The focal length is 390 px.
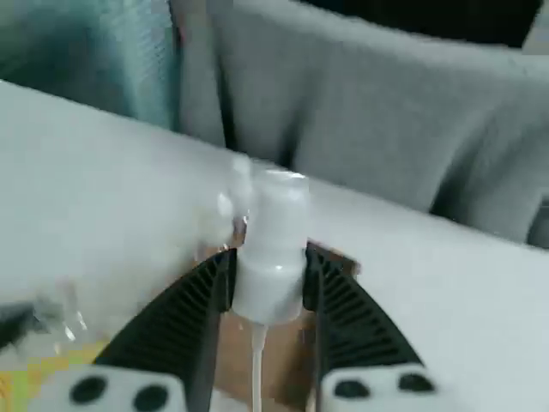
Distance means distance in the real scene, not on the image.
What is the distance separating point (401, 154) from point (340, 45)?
0.500 ft

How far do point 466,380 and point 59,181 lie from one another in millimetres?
510

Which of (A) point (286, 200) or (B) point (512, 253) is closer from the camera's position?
(A) point (286, 200)

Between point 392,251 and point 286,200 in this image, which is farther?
point 392,251

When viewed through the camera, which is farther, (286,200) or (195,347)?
(286,200)

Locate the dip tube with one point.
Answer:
(256,365)

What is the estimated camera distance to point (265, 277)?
128 millimetres

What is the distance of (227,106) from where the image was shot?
0.537 m

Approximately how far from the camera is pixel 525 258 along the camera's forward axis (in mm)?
485

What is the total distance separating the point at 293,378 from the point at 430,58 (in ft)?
1.097

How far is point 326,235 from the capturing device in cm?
47.5

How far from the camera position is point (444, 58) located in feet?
1.285

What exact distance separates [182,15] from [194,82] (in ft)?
0.299

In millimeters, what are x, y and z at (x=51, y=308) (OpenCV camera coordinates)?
(-225, 100, 379)

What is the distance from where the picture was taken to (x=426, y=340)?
0.399 metres

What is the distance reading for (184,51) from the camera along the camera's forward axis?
50.7cm

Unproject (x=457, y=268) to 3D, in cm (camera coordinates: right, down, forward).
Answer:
(20.9, 7.4, 46.3)

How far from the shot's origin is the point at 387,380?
0.075m
